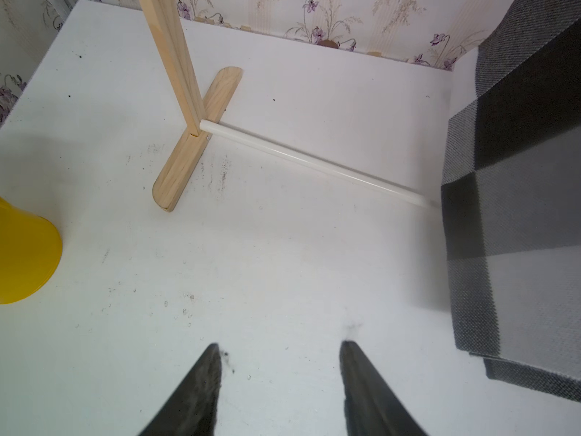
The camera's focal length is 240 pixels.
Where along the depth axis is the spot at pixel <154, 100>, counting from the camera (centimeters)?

Somewhere near 34.4cm.

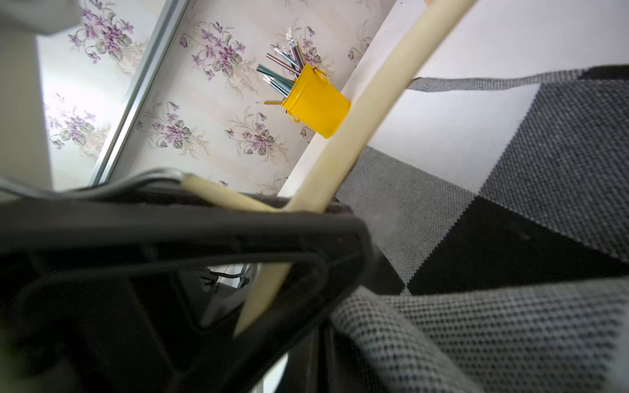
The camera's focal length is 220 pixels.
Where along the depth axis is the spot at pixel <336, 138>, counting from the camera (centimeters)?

Somewhere near 6.0cm.

